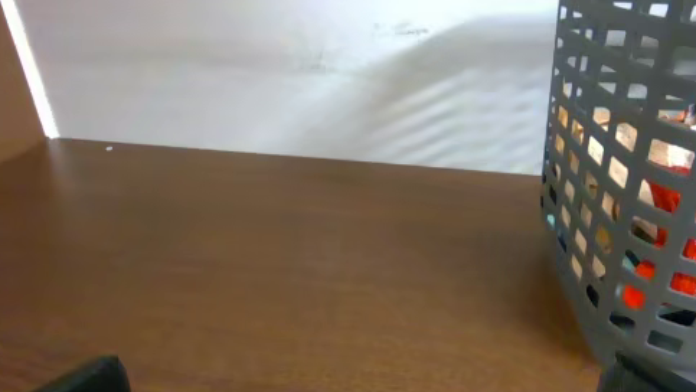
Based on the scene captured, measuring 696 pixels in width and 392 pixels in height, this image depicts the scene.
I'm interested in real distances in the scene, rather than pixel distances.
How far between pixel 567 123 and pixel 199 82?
18.86 inches

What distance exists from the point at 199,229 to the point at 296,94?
0.232 m

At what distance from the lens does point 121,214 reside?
1.690ft

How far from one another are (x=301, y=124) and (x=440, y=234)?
265 mm

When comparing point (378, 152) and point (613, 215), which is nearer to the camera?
point (613, 215)

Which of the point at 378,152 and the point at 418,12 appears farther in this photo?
the point at 378,152

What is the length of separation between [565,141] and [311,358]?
0.247 meters

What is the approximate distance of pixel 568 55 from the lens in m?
0.337

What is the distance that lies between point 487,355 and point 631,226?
0.439 feet

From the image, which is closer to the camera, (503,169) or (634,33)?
(634,33)

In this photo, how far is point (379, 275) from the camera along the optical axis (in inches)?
16.21

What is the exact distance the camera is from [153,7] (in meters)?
0.611

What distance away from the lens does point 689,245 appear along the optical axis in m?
0.238

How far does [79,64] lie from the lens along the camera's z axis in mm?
665

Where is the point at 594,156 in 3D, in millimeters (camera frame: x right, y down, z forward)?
(161, -26, 297)

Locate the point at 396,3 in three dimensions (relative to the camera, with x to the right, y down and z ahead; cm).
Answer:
(5.7, -22.3, 54.9)

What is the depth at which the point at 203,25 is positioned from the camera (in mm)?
607

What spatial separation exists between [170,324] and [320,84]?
36.2cm

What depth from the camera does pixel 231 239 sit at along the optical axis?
46.8cm

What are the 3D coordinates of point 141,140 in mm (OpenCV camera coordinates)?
(-299, -80, 701)

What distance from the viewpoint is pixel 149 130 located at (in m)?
0.691

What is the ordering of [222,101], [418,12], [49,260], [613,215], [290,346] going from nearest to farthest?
1. [613,215]
2. [290,346]
3. [49,260]
4. [418,12]
5. [222,101]

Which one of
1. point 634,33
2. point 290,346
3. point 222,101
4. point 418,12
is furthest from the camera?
point 222,101
